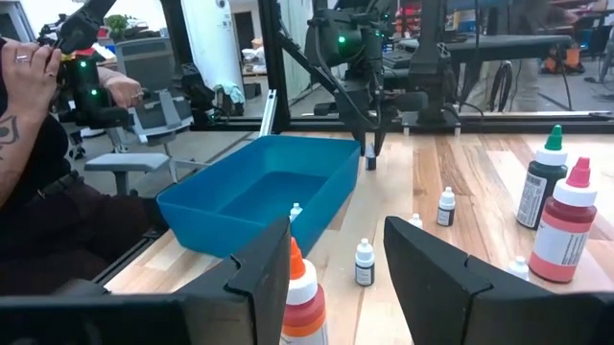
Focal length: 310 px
Question: If the green cap at (553, 145) were turned to face the white cap at (446, 200), would it be facing to the right or left in the photo?
Answer: Left.

Question: Which way must the camera pan, left or right, for the white cap at (446, 200) to arrive at the middle of the frame?
Answer: Right.

Question: Would panning the wrist camera slightly left bring the green cap at (553, 145) nearer the image centre?
Answer: No.

